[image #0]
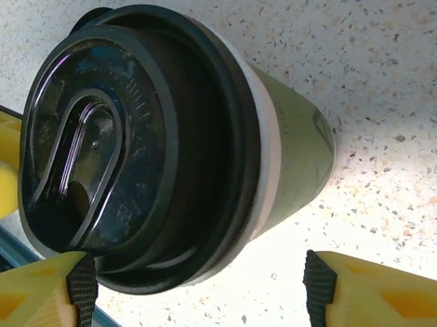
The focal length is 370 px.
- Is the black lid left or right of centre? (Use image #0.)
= left
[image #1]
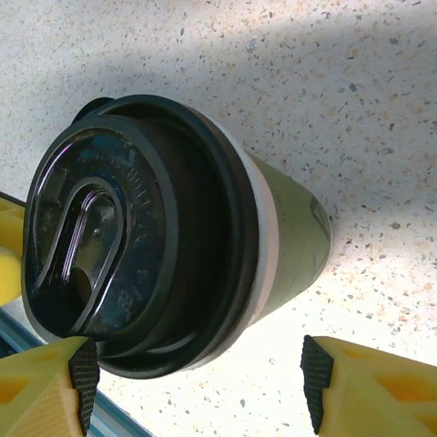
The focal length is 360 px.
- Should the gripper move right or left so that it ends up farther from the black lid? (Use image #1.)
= right
